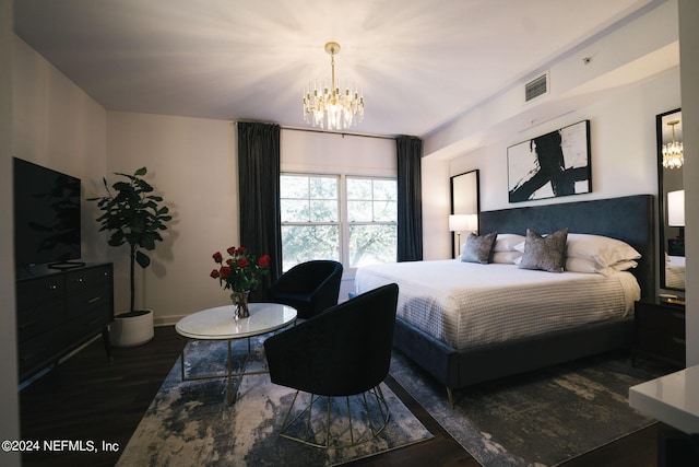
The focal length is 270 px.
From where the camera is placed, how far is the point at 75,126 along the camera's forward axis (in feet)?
9.24

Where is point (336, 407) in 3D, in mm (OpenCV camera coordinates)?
(-83, 1152, 1821)

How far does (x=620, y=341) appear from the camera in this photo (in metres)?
2.26

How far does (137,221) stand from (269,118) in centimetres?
202

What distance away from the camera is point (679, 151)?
221 cm

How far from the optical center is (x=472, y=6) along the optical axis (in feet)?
6.28

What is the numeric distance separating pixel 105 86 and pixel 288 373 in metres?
3.49

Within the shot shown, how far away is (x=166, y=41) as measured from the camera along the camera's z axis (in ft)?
7.27

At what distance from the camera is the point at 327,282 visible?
291cm

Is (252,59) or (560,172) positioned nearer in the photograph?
(252,59)

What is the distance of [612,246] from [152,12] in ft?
13.6

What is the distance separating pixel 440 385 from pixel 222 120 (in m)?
4.01

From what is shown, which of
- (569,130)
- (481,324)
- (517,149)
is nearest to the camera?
(481,324)

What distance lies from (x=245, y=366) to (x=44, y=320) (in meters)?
1.36

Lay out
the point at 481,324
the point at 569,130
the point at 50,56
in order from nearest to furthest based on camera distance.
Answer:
the point at 481,324
the point at 50,56
the point at 569,130

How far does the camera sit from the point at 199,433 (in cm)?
159

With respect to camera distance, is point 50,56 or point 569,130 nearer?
point 50,56

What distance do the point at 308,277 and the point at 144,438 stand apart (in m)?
2.04

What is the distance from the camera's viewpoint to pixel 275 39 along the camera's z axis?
2219mm

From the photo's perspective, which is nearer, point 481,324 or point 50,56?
point 481,324

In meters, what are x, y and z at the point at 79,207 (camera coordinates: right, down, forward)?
(-2.49, -0.24, 2.53)

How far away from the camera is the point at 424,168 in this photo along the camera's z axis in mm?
4719

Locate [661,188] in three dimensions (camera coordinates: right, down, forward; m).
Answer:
(2.66, -0.38, 2.34)
